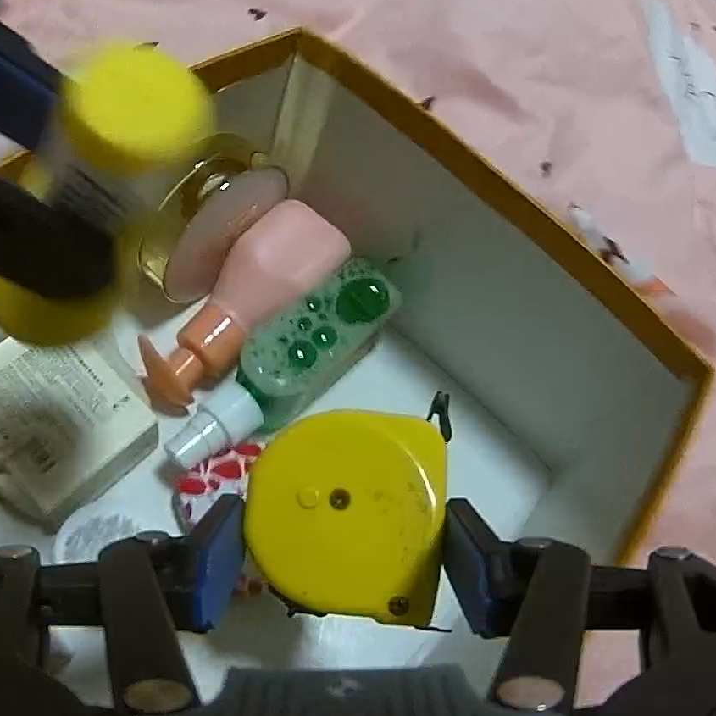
For an observer opposite the camera and looking at it, does the pink jar at (221, 224) appear to the left of the yellow tape measure at (348, 512)?

No

Imagine looking back at the camera from the far side of the scene. Would the yellow bottle at (119, 130) be on your right or left compared to the green bubbly bottle at (323, 334)?

Right

After mirroring the image left-to-right, which would appear higher, the green bubbly bottle at (323, 334) or the pink jar at (221, 224)?

The pink jar

